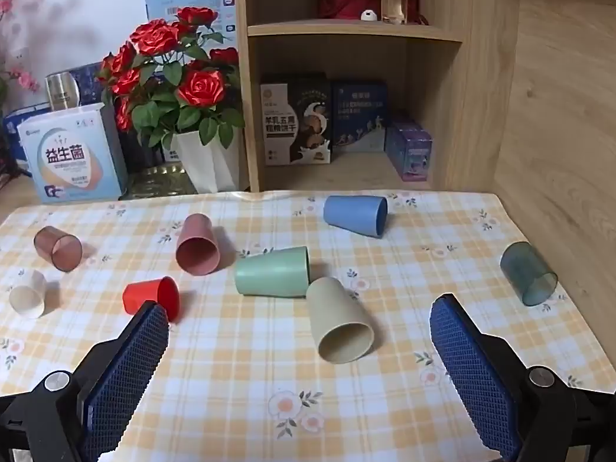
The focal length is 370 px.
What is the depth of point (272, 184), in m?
0.876
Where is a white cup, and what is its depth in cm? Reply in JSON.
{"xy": [28, 295], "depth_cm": 46.2}
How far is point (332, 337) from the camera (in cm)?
44.4
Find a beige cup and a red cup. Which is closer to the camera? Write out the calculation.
Beige cup: pixel (332, 311), depth ~ 42.2 cm
Red cup: pixel (162, 290), depth ~ 48.1 cm
Depths: 42.2 < 48.1
Closer to the camera: beige cup
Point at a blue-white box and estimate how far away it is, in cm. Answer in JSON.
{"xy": [73, 151], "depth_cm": 77.9}
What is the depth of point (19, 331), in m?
0.442
